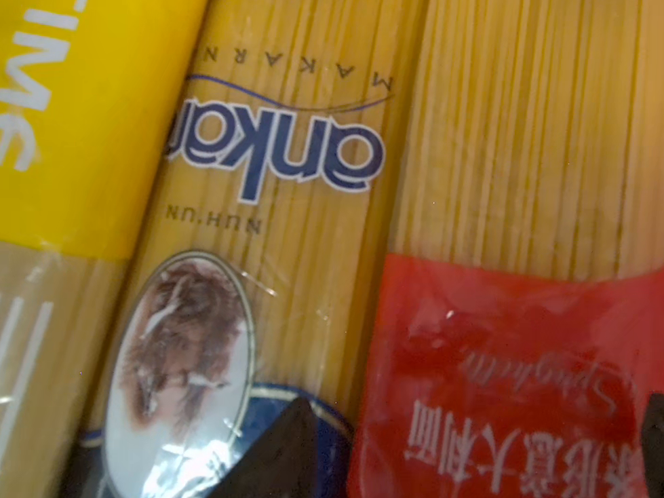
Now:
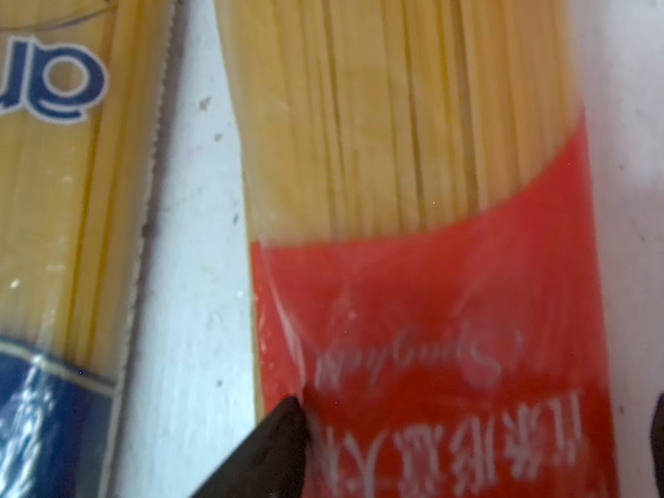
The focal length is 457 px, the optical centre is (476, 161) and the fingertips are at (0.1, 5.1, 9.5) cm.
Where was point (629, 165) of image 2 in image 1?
out of view
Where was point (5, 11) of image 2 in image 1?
[308, 95]
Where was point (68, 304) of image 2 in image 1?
[341, 358]
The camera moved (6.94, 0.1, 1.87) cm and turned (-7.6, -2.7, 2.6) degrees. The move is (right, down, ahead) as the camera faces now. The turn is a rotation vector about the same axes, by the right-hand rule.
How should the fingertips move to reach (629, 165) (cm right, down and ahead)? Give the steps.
In image 1: out of view, so can't triangulate
Estimated depth ≈ 11.1 cm
Right of the camera = (x - centre x) * depth / focal length = (629 - 476) * 11.1 / 457 = 3.7 cm
Down from the camera = (y - centre y) * depth / focal length = (165 - 161) * 11.1 / 457 = 0.1 cm
Offset = (right, down, depth) - fingertips = (3.7, 0.1, 11.1) - (0.1, 5.1, 9.5) = (3.6, -5.0, 1.6) cm
Is that point where the fingertips would close? no
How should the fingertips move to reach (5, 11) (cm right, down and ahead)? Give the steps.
In image 1: (308, 95)
Lens distortion: small
With the camera's turn undone = (308, 95) rotated by (7.6, 2.7, -2.6) degrees = (324, 41)
Shift in x = 324 - 5 = 319 px
Pixels from centre = 324 - 476 = -152 px
Depth = (focal length * move right - pixels from centre * move ahead) / shift = (457 * 6.94 - (-152) * 1.87) / 319 = (3171.58 - (-284.24)) / 319 = 3455.82 / 319 = 10.8 cm
Right of the camera ≈ -11.2 cm
Down from the camera ≈ -3.3 cm
Offset = (right, down, depth) - fingertips = (-11.2, -3.3, 10.8) - (0.1, 5.1, 9.5) = (-11.3, -8.4, 1.3) cm
Is that point where the fingertips would close? no
